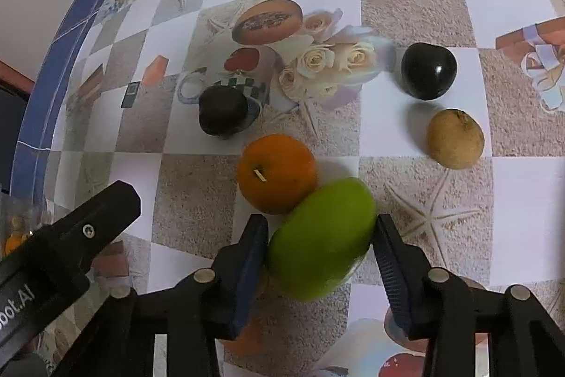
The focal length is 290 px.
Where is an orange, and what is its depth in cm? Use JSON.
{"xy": [278, 172], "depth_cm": 11.8}
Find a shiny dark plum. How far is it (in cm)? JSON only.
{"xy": [429, 70], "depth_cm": 11.9}
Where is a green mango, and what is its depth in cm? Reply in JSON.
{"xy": [324, 238], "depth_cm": 10.1}
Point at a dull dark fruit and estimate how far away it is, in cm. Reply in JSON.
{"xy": [223, 112], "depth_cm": 14.5}
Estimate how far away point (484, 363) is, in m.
0.090
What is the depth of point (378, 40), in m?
0.151
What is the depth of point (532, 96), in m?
0.118
